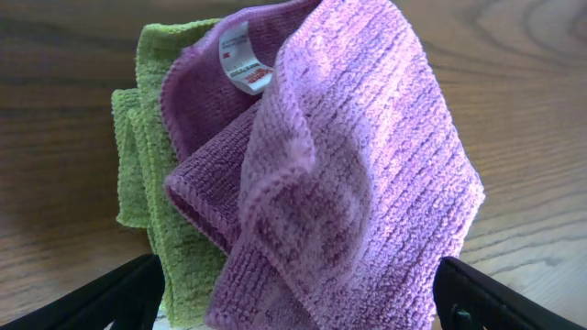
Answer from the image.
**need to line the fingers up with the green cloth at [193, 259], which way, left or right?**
left

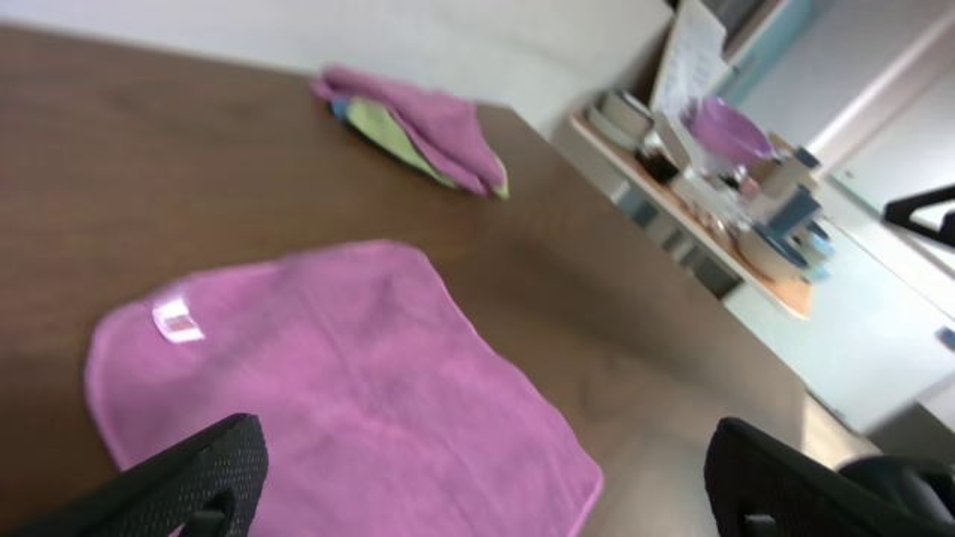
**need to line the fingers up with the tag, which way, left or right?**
left

